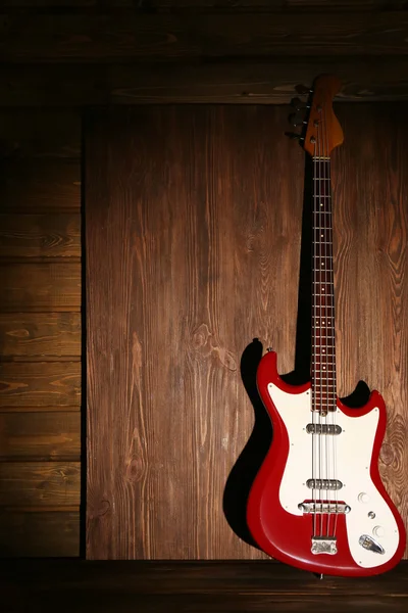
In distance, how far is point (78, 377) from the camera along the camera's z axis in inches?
68.2

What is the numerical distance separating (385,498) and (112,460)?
0.75 m

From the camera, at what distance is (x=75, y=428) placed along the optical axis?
1728mm

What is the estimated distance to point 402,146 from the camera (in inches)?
68.2

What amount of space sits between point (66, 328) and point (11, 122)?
637 mm

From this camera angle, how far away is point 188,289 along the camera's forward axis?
5.64ft

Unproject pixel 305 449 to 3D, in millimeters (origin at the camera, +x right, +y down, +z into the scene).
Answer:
(265, 372, 1537)

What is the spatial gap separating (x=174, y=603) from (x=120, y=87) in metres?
1.42

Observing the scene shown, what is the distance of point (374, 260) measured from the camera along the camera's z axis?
172 centimetres

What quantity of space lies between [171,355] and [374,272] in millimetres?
640

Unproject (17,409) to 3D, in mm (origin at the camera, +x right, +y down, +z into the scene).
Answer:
(-545, 300, 1722)

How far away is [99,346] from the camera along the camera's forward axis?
1.71 m

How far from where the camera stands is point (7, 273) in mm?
1729

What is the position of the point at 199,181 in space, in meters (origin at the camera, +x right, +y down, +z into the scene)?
(-0.01, -0.37, 1.73)

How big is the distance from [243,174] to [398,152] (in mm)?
460

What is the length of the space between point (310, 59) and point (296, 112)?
0.62 ft

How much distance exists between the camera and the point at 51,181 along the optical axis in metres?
1.75

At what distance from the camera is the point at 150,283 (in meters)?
1.72
